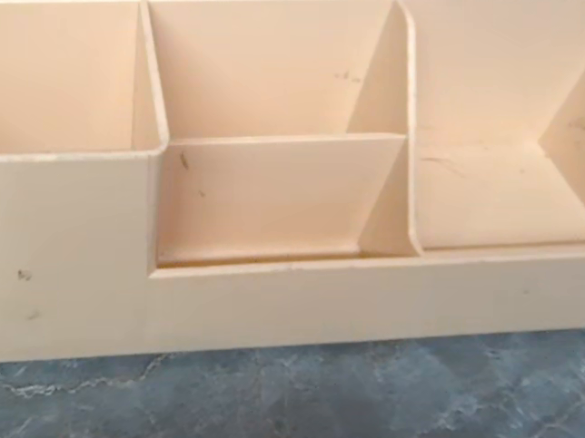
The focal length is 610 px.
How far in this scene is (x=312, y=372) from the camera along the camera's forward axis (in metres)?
0.221

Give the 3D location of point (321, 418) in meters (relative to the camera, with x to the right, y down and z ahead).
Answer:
(0.006, 0.058, 0.211)

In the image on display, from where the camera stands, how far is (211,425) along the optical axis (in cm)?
20.0

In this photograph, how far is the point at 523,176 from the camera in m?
0.259

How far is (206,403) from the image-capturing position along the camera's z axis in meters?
0.203

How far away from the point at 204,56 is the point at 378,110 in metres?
0.060

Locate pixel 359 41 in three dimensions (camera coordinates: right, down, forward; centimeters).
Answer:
(2.0, -5.5, 20.8)

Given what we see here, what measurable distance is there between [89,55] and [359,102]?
0.097 m

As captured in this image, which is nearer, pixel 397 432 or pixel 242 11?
pixel 242 11

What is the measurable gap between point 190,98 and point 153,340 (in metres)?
0.076

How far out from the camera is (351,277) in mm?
197

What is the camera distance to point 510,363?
0.244 meters

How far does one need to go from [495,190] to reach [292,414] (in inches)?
4.30

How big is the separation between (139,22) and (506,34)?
0.403 ft

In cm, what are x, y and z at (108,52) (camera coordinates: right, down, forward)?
(-5.8, -4.9, 18.2)

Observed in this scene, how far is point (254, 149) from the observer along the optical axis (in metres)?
0.187

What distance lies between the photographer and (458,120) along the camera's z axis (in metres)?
0.249

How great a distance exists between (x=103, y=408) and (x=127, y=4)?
119 millimetres

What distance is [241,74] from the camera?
0.204 m
